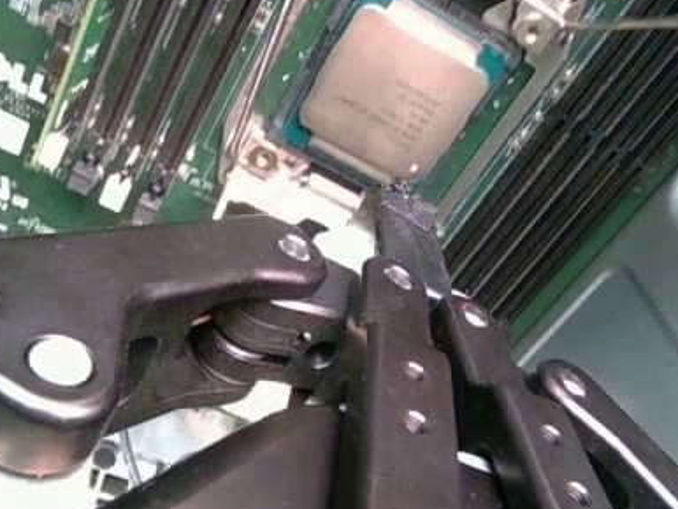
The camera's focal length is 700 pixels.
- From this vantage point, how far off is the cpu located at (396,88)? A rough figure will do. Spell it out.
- nineteen centimetres
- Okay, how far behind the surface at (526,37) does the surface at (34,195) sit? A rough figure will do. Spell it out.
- three centimetres
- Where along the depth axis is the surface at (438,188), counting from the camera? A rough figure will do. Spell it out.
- twenty-two centimetres
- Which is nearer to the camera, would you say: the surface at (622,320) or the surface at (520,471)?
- the surface at (520,471)
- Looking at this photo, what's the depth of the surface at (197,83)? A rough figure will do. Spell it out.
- twenty centimetres
